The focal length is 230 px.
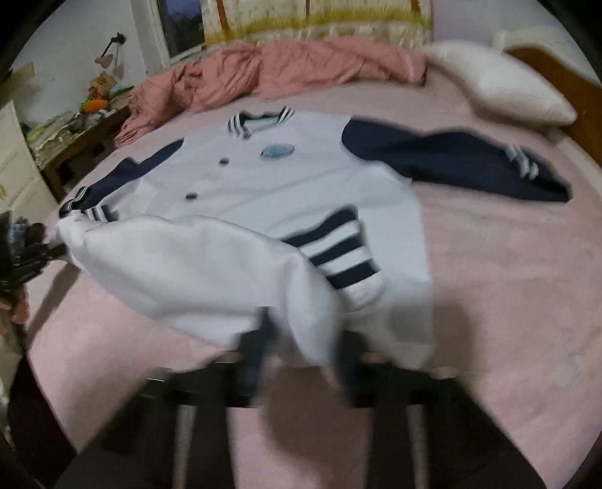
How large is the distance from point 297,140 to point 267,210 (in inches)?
8.77

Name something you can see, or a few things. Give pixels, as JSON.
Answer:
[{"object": "striped waistband", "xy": [335, 252]}]

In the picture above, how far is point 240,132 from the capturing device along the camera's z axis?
492 mm

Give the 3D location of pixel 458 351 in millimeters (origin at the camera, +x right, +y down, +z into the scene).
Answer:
(112, 70, 126)

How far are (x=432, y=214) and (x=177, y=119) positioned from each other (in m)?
1.144

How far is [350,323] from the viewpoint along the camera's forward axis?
0.151m

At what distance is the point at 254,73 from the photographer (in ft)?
2.526

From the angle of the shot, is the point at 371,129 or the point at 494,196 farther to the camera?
the point at 371,129

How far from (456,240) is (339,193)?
13.6 cm

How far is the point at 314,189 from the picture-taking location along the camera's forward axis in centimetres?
26.7

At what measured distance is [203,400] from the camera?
0.057 metres

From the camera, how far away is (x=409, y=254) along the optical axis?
17.2cm

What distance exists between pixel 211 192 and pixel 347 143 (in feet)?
0.765

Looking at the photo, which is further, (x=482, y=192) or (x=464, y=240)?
(x=482, y=192)

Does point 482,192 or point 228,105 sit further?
point 228,105

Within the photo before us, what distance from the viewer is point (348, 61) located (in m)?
0.702

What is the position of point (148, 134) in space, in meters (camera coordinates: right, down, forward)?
(-0.721, -0.562, 0.814)

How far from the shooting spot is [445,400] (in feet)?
0.170
